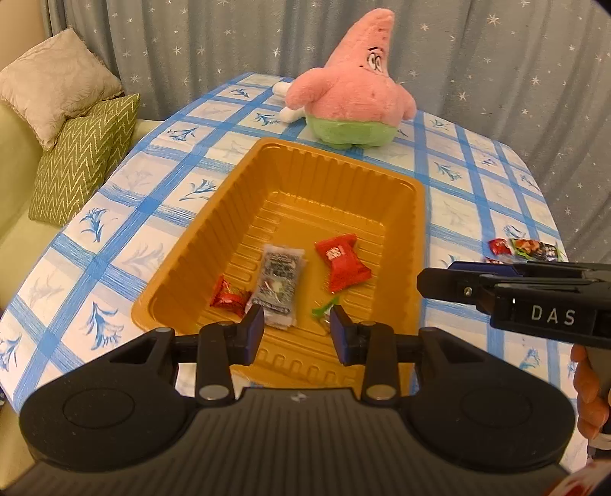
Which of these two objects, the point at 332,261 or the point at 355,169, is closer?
the point at 332,261

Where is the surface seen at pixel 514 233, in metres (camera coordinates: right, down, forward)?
(0.353, -0.013, 0.366)

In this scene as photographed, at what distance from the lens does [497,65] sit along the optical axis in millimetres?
496

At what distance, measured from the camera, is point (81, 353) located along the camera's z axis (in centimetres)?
20.8

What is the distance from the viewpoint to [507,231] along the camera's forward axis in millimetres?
368

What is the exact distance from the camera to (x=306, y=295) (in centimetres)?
28.0

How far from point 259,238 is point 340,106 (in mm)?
219

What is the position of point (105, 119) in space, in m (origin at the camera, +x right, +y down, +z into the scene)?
(-0.567, -0.362, 0.643)

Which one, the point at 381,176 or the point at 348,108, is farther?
the point at 348,108

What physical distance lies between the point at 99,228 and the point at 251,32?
2.144 feet

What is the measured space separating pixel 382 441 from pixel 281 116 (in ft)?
1.662

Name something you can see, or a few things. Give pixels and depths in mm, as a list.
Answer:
- gold tray (237, 198): 293 mm

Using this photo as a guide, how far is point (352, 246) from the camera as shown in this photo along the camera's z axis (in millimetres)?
311

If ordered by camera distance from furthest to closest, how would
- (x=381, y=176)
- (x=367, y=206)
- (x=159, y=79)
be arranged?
(x=159, y=79) → (x=367, y=206) → (x=381, y=176)

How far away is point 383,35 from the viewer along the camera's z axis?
0.341m

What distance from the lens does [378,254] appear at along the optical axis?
0.323m

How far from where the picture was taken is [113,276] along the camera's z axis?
0.269 metres

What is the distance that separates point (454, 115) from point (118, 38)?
115.4 cm
